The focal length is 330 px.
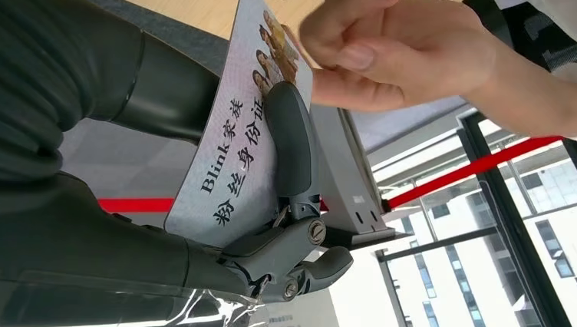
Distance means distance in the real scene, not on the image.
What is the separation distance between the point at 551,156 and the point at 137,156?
3.673 meters

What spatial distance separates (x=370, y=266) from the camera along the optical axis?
362.2cm

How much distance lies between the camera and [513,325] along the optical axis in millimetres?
3033

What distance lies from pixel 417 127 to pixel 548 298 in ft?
6.040

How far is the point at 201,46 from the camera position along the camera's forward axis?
59.96 inches

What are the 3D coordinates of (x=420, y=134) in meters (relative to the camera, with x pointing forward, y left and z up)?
(3.249, -1.307, 0.283)

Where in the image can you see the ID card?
(235,164)

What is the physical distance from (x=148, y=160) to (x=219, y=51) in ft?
4.177

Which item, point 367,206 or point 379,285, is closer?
point 367,206

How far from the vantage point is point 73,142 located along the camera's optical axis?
6.610ft

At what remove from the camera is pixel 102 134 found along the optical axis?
2.016 metres

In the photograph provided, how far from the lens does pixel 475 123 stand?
10.390 ft

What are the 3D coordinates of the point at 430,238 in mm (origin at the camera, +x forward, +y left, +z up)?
(3585, -1559, -824)

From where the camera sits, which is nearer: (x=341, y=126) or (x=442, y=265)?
(x=341, y=126)

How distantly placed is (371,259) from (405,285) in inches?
20.13

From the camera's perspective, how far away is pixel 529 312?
2959mm

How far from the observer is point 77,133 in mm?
1946
